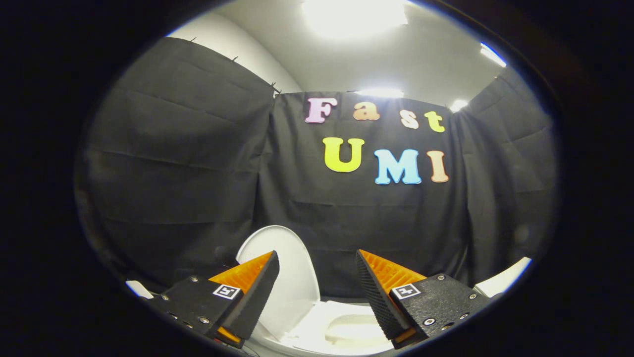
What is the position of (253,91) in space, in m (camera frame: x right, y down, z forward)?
(-0.567, -0.877, 1.032)

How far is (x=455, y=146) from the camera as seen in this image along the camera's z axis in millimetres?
1065

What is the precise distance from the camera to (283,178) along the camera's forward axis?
45.14 inches

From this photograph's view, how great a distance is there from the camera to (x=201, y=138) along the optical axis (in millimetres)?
701

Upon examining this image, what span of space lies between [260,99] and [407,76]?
7.572 ft

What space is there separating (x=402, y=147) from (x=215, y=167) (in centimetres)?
134.4

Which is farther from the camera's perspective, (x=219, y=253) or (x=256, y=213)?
(x=256, y=213)

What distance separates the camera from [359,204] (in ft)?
3.61

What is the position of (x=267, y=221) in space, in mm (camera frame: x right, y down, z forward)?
(-404, 306, 1099)

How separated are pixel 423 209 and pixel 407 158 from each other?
0.47m

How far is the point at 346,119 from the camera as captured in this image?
1.26m

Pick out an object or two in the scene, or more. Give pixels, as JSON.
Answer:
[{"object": "toilet lid", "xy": [290, 267]}, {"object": "seat", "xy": [346, 329]}]

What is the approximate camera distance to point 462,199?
3.115ft

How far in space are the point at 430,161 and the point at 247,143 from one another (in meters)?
1.42

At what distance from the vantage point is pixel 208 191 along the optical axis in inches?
30.46

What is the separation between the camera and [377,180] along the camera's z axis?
44.22 inches

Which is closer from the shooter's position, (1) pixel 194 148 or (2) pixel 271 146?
(1) pixel 194 148

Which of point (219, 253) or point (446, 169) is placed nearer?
point (219, 253)
